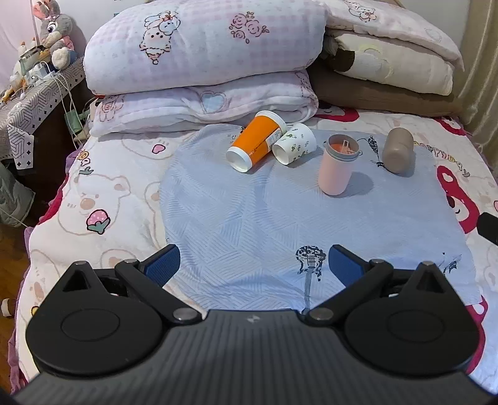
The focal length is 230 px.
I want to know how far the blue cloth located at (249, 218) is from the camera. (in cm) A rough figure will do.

Approximately 42 cm

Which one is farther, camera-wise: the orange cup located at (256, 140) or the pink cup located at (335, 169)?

The orange cup

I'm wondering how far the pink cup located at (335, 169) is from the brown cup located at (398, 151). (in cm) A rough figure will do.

Approximately 19 cm

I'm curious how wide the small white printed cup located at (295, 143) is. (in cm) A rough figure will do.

Approximately 6 cm

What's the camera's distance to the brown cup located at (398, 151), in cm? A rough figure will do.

Approximately 44 cm

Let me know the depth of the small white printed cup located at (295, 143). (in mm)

Approximately 473 mm

